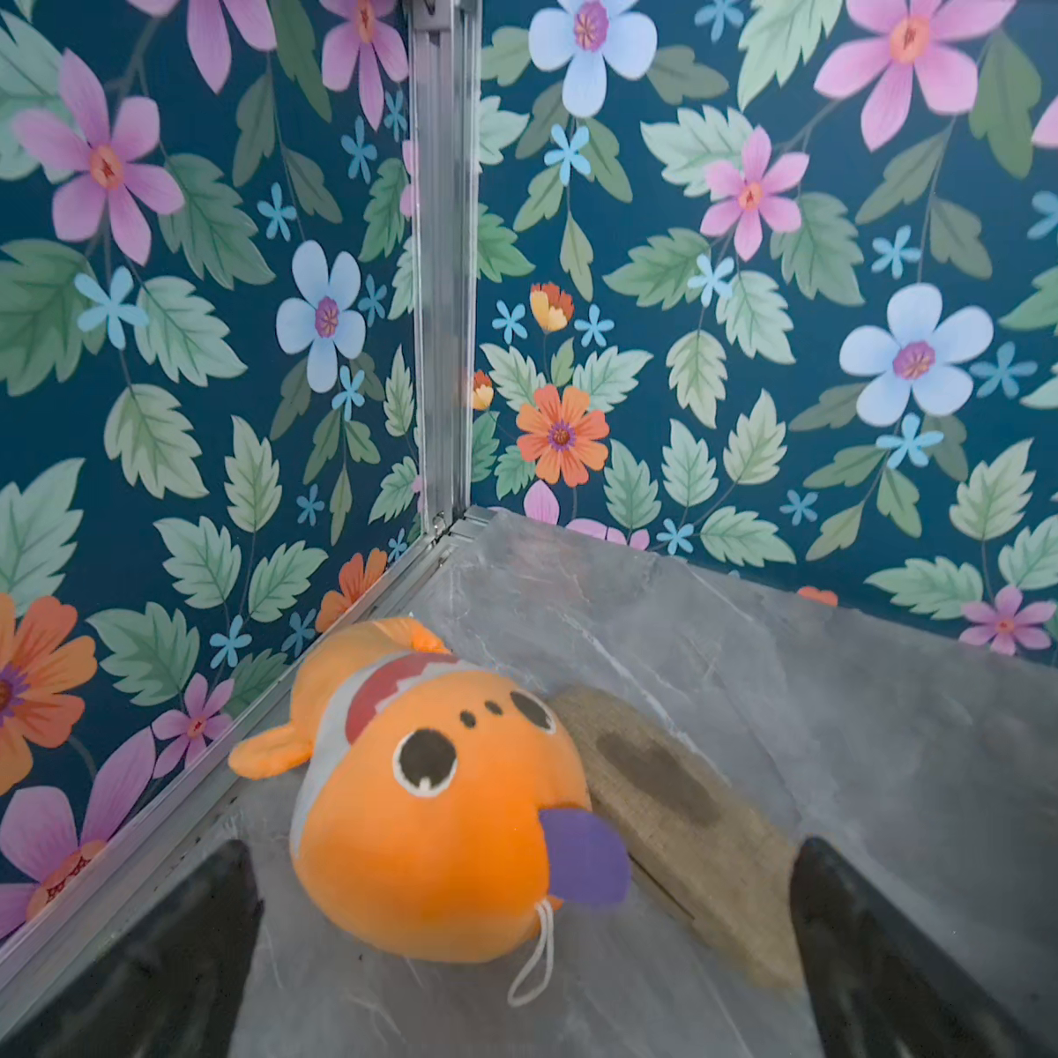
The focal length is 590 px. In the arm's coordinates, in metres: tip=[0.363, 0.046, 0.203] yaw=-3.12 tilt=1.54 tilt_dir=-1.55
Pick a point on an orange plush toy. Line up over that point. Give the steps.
Orange plush toy: pixel (448, 831)
Where the gripper would land: below the image
Error right in the image ≈ -0.020 m
Error up in the image ≈ 0.070 m
Image right, in the arm's axes = (cos(yaw), sin(yaw)) = (cos(-3.12), sin(-3.12)) = (-1.000, -0.022)
Image up, in the arm's axes = (-sin(yaw), cos(yaw)) = (0.022, -1.000)
Move = error right × image right + error up × image up = -0.020 × (-1.000, -0.022) + 0.070 × (0.022, -1.000) = (0.022, -0.070) m
Target = tip + move = (0.363, 0.046) + (0.022, -0.070) = (0.385, -0.024) m
Length of the move = √(0.022² + (-0.070)²) = 0.073 m
Lined up before the move (within 0.02 m)? 0.073 ≥ 0.02, so no
